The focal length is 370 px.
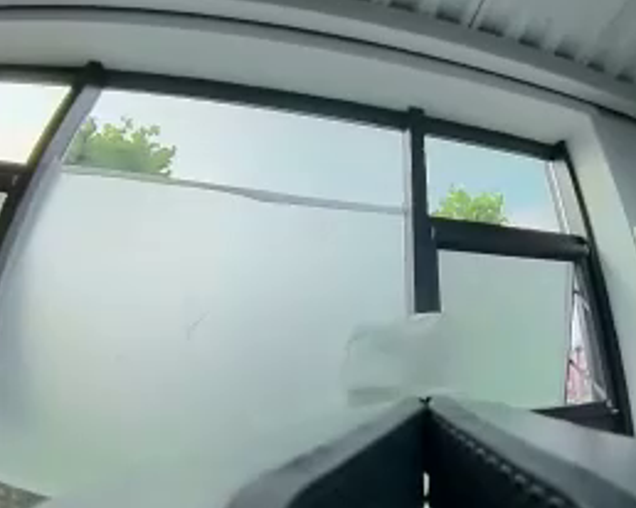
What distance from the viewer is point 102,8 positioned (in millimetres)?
1552

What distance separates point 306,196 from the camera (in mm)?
1640

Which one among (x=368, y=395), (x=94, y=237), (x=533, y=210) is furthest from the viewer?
(x=533, y=210)

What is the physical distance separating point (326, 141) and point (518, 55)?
1.09 meters

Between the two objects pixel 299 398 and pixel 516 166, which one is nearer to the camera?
pixel 299 398

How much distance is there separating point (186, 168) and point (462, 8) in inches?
59.63

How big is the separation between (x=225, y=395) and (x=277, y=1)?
1627 millimetres

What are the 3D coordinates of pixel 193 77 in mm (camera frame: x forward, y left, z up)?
(1798, 659, 866)

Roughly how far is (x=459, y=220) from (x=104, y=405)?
1.57m

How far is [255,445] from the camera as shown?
125.2 cm

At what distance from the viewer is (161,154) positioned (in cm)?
167.9

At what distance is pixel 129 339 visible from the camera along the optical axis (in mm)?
1364

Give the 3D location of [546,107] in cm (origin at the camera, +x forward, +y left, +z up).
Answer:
(161.2, -116.7, 77.1)

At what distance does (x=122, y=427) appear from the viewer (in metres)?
1.25

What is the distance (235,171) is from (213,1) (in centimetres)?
77.9

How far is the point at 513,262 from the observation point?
1.60 meters

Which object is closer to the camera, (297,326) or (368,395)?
(368,395)

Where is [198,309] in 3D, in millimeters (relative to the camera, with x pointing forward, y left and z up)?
(1422, 445, -207)

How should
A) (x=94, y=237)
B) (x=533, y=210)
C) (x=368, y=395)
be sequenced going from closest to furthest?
(x=368, y=395)
(x=94, y=237)
(x=533, y=210)

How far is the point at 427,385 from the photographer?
26.93 inches

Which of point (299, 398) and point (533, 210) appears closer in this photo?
point (299, 398)

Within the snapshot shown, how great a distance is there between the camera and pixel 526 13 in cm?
143.2

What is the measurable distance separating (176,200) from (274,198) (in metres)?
0.42
